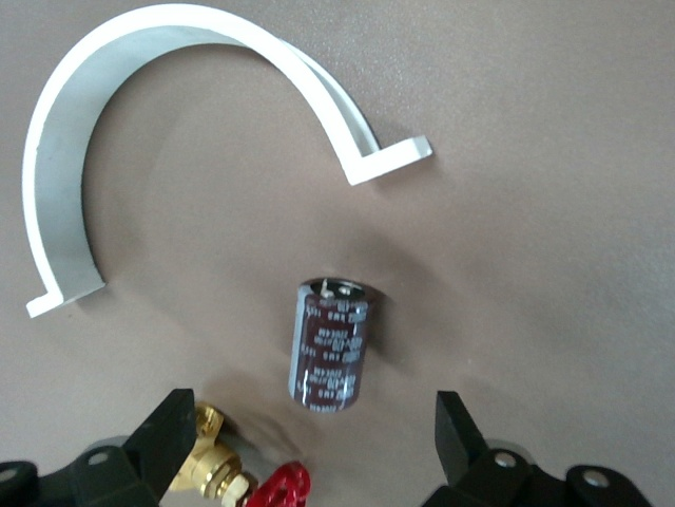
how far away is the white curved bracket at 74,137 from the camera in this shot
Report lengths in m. Depth: 0.183 meters.
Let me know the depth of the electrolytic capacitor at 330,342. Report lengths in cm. Estimated at 15.3 centimeters.
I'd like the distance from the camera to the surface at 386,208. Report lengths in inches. The camera is 6.4 inches from the surface at 386,208.
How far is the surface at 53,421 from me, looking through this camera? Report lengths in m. Depth: 0.249 meters.
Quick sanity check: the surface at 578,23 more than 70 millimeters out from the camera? yes
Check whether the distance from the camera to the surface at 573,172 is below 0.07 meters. no
